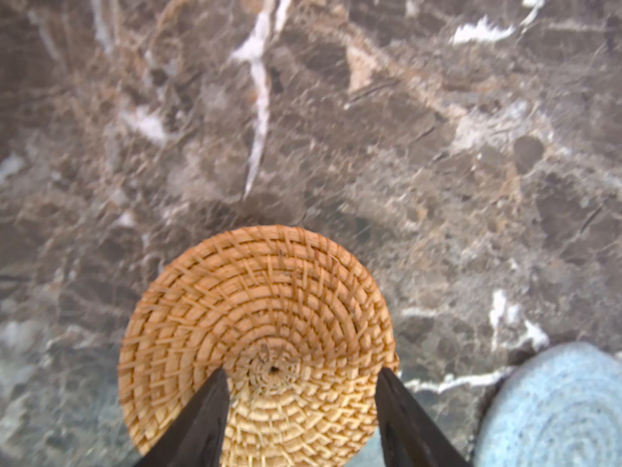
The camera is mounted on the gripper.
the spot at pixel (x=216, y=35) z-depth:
0.089 m
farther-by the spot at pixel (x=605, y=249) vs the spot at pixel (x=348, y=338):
0.035 m
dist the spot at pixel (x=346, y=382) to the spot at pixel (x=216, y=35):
0.128 m
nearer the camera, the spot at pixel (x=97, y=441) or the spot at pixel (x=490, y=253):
the spot at pixel (x=97, y=441)
